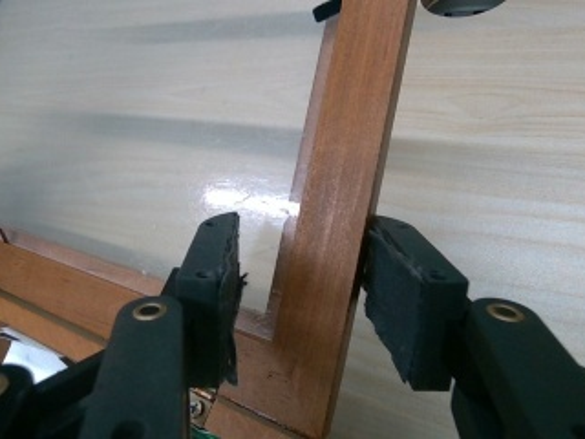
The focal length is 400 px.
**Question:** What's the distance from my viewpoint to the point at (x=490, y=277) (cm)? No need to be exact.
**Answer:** 15 cm

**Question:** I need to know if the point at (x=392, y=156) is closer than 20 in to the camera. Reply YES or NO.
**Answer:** YES

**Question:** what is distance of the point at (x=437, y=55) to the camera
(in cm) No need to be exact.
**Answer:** 21 cm

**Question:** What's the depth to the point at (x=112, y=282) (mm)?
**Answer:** 128 mm

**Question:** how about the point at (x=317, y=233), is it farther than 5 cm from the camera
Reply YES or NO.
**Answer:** YES

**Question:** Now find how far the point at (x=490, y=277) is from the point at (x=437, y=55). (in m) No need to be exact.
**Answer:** 0.12 m

